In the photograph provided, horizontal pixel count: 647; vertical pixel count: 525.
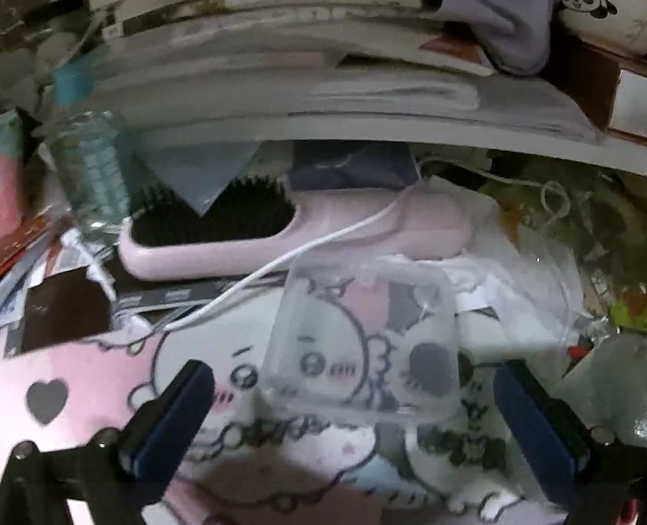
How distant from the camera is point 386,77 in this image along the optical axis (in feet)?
0.509

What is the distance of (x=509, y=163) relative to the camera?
0.237m

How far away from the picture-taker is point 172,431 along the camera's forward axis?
80 millimetres

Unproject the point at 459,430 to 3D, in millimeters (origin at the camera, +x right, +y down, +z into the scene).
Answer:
(56, 72, 128)

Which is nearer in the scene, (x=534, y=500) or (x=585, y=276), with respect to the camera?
(x=534, y=500)

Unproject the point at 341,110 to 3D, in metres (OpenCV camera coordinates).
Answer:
(0.008, -0.074, 0.160)

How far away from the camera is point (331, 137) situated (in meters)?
0.168

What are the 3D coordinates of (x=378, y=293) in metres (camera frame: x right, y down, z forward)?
(0.028, 0.016, 0.179)

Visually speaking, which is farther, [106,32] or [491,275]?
[106,32]

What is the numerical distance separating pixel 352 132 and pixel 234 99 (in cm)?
6.5

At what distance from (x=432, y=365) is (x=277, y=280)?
8.9cm

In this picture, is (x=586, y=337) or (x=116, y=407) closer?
(x=116, y=407)

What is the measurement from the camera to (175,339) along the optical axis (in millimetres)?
154

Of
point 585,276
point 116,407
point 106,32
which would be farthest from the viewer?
point 106,32

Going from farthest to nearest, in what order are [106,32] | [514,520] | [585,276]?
[106,32] > [585,276] > [514,520]

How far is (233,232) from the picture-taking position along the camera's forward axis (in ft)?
0.531

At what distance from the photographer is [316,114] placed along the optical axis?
165 mm

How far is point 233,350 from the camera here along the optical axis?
0.500 ft

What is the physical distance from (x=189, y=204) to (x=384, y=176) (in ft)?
0.347

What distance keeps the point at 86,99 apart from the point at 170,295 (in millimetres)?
113

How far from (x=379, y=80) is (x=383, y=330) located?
0.402ft

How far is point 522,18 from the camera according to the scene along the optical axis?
0.520ft

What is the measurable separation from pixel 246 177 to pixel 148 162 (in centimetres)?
5.9
